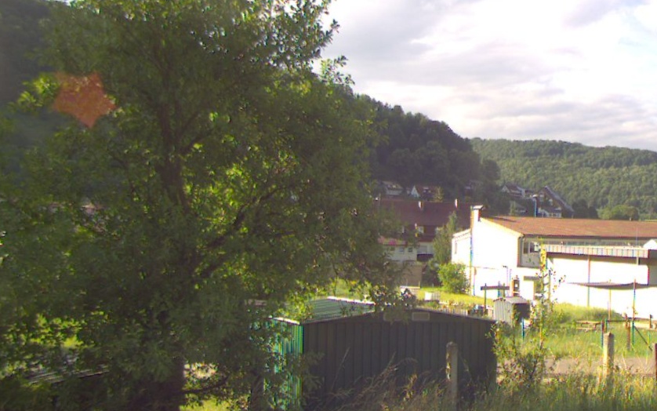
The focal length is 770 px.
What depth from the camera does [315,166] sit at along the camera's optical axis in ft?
21.6

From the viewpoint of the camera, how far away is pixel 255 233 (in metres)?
6.84

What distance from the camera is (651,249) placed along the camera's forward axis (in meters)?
53.9

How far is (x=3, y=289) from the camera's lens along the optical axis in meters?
5.32

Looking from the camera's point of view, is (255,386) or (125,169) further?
(125,169)

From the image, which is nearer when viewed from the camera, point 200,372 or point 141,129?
point 141,129

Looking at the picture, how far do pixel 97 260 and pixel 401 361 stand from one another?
13.5 feet

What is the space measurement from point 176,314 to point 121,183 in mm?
1753

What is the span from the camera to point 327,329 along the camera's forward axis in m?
8.61

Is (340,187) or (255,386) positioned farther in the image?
(340,187)

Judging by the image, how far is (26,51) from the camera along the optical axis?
5767 millimetres

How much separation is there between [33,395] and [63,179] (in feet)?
6.18

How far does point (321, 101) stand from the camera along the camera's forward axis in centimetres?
745

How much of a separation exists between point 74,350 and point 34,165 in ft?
4.80

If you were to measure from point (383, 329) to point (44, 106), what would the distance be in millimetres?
4070

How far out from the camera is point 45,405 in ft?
22.1

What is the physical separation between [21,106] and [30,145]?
0.55 m

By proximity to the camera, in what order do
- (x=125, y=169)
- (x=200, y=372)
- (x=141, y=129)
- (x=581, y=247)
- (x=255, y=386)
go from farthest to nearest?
(x=581, y=247)
(x=200, y=372)
(x=141, y=129)
(x=125, y=169)
(x=255, y=386)

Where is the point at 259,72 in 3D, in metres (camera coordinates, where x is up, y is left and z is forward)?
(0.99, 0.52, 6.31)

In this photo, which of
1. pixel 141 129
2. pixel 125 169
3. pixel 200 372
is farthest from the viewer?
pixel 200 372

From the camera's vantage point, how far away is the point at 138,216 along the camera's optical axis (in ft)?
20.3

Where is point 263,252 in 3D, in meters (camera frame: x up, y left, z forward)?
(-0.37, 0.52, 6.46)

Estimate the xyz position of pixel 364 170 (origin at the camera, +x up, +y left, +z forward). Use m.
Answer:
(0.34, -0.39, 8.00)
